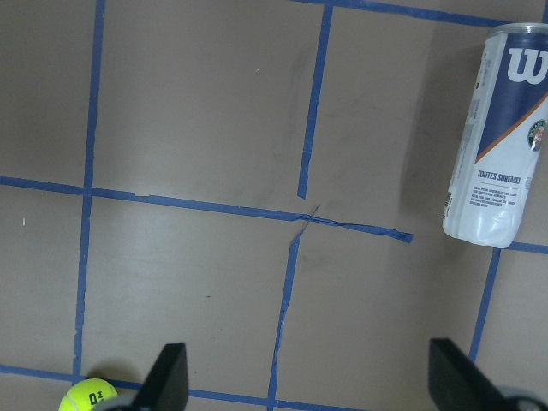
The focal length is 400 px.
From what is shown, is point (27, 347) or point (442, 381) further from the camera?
point (27, 347)

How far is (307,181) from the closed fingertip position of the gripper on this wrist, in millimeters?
309

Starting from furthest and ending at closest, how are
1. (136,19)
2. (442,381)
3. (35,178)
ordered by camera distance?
1. (35,178)
2. (136,19)
3. (442,381)

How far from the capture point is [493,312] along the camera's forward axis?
1.581 ft

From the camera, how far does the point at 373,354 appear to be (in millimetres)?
491

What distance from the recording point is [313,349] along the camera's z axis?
0.490 m

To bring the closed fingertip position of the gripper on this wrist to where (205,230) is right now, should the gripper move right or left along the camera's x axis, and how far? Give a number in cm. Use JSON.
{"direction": "left", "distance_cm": 9.3}

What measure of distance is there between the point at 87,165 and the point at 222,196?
0.157m

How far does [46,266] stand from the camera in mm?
473

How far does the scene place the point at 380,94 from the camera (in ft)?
1.445

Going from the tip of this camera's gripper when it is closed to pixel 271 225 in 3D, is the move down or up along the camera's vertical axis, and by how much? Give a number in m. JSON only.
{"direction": "up", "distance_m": 0.036}

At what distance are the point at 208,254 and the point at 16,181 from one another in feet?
0.773

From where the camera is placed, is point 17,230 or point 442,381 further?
point 17,230

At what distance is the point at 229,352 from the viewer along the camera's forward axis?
0.491 m

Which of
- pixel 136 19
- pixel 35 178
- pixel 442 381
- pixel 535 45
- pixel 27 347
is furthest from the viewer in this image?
pixel 27 347

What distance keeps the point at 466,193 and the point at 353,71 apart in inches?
6.94

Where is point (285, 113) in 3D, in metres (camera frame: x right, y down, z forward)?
(0.012, -0.104, 0.444)

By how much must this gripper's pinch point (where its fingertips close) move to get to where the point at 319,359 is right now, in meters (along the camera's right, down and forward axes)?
(0.043, 0.131, 0.331)

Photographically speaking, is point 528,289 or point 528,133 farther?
point 528,289

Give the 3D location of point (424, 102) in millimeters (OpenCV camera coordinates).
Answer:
(166, -117, 442)

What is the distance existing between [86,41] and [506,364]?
624 millimetres

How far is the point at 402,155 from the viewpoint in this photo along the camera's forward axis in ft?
1.482

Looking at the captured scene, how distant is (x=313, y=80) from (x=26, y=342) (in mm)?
469

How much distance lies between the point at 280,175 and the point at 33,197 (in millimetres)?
287

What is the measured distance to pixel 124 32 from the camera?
1.410ft

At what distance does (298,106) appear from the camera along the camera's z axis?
442 millimetres

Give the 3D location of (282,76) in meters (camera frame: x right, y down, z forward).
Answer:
(0.008, -0.143, 0.437)
